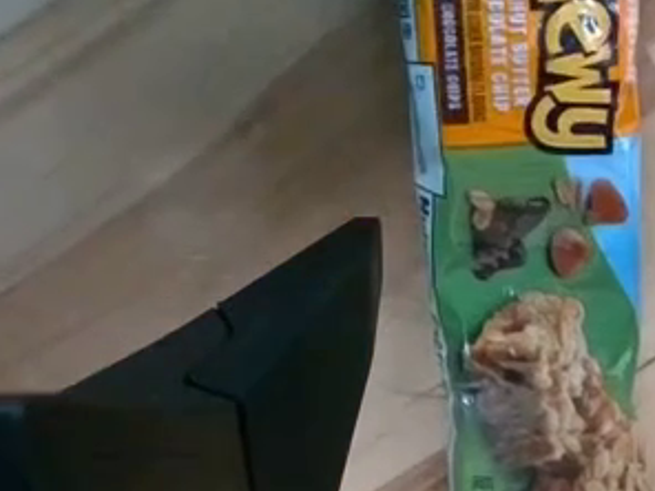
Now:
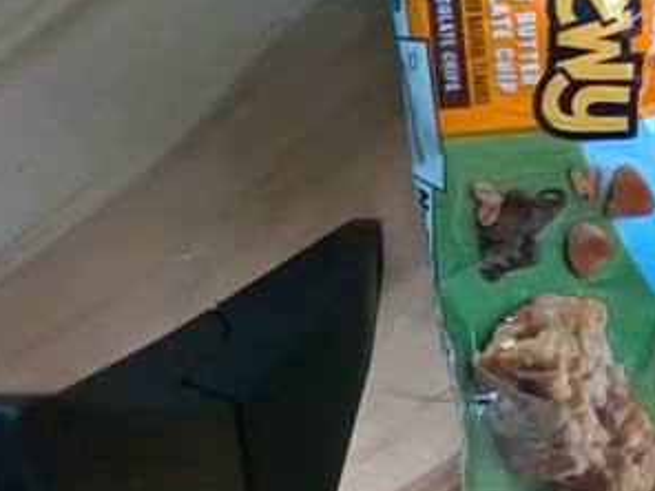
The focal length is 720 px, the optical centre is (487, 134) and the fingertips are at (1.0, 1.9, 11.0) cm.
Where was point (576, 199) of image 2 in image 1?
[559, 207]
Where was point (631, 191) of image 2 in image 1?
[607, 201]
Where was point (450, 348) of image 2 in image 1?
[442, 342]
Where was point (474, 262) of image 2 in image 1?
[468, 262]
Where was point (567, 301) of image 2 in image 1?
[549, 299]
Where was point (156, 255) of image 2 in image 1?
[172, 255]
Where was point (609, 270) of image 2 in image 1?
[587, 272]
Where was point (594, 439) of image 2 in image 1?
[570, 426]
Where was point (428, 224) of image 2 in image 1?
[427, 228]
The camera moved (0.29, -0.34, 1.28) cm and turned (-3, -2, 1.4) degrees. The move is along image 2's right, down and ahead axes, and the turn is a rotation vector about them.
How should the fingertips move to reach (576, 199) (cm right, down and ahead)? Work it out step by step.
Match in image 1: (559, 207)
Lens distortion: small
With the camera's turn undone = (559, 207) rotated by (3, 2, -1.4) degrees = (585, 167)
Disparity in y = 167 - 199 = -32 px
Pixels from centre = 167 - 134 = 33 px
Depth = (focal length · move down - pixels from centre · move ahead) / disparity = (720 · (-0.34) - 33 · 1.28) / (-32) = (-244.8 - 42.24) / (-32) = -287.04 / (-32) = 9.0 cm
Right of the camera = (x - centre x) · depth / focal length = (576 - 487) · 9.0 / 720 = 1.1 cm
Down from the camera = (y - centre y) · depth / focal length = (199 - 134) · 9.0 / 720 = 0.8 cm
Offset = (right, down, depth) - fingertips = (1.1, 0.8, 9.0) - (1.0, 1.9, 11.0) = (0.1, -1.1, -2.0) cm
Is that point where the fingertips would close? maybe
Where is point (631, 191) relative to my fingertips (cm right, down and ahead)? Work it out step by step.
Match in image 1: (607, 201)
Lens distortion: small
With the camera's turn undone = (607, 201) rotated by (3, 2, -1.4) degrees = (634, 160)
Disparity in y = 160 - 191 = -31 px
Pixels from centre = 160 - 134 = 26 px
Depth = (focal length · move down - pixels from centre · move ahead) / disparity = (720 · (-0.34) - 26 · 1.28) / (-31) = (-244.8 - 33.28) / (-31) = -278.08 / (-31) = 9.0 cm
Right of the camera = (x - centre x) · depth / focal length = (631 - 487) · 9.0 / 720 = 1.8 cm
Down from the camera = (y - centre y) · depth / focal length = (191 - 134) · 9.0 / 720 = 0.7 cm
Offset = (right, down, depth) - fingertips = (1.8, 0.7, 9.0) - (1.0, 1.9, 11.0) = (0.8, -1.2, -2.0) cm
Is that point where the fingertips would close? maybe
